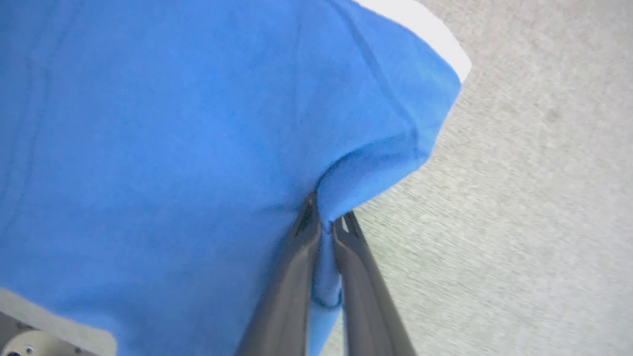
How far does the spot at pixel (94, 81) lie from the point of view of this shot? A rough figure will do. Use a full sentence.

From the lens, the spot at pixel (94, 81) is about 4 inches away.

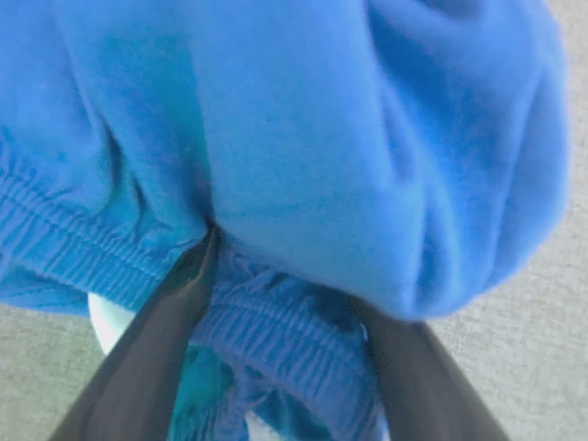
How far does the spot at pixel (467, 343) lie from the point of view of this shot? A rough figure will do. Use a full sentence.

From the lens, the spot at pixel (467, 343) is about 4 inches away.

